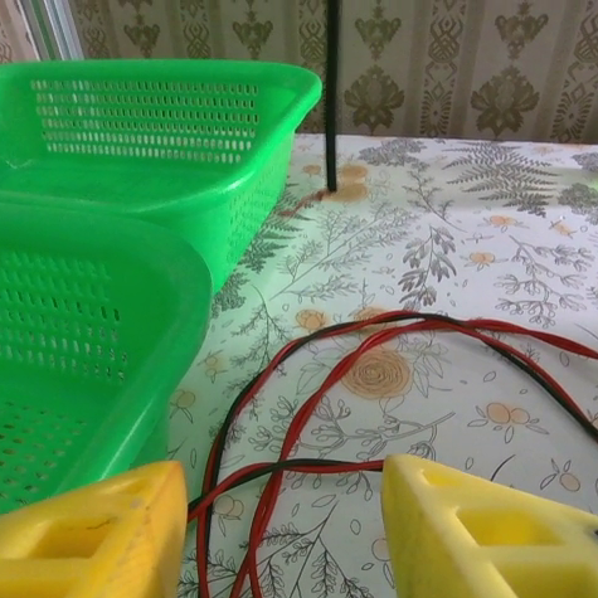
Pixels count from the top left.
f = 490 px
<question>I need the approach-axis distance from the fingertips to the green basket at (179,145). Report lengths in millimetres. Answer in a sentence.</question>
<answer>Counting only the direction the gripper points, the green basket at (179,145) is ahead of the jaw tips by 423 millimeters.</answer>
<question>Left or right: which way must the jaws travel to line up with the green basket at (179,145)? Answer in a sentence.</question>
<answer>Horizontally, the green basket at (179,145) is offset from the gripper to the left.</answer>
